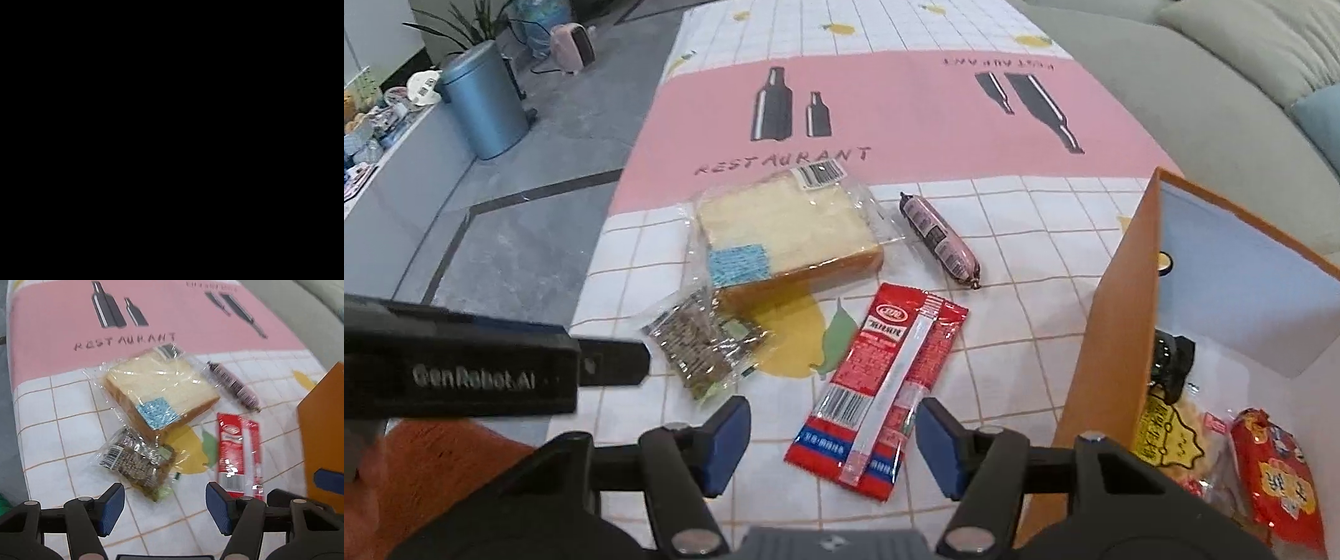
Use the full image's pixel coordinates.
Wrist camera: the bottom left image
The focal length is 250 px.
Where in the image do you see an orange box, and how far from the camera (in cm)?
[332,446], 26.6 cm

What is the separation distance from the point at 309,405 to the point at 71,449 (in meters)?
0.338

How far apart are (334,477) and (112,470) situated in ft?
0.661

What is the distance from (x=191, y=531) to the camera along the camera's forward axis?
22.8 centimetres

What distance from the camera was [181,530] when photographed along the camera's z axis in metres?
0.226

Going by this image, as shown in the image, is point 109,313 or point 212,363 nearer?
point 212,363

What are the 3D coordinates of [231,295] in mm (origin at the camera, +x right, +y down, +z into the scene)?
(156, -320, 566)

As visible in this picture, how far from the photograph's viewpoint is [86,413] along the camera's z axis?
27.2cm

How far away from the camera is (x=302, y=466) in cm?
31.2

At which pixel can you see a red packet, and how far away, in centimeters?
(238, 454), 28.4 centimeters

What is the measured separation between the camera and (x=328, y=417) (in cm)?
29.0

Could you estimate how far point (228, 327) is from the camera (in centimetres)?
46.0

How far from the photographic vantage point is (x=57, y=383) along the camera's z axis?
0.284 m

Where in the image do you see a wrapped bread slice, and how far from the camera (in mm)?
(160, 393), 273 mm

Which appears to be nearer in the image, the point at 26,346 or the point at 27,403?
the point at 27,403

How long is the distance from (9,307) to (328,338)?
845mm

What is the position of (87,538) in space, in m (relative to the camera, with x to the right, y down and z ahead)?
(-0.026, 0.037, 0.067)

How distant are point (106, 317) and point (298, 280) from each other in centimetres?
91.4

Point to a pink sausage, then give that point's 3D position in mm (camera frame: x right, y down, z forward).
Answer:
(233, 385), at (86, -49, 337)

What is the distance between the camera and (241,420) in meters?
0.320

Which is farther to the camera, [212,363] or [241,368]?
[241,368]
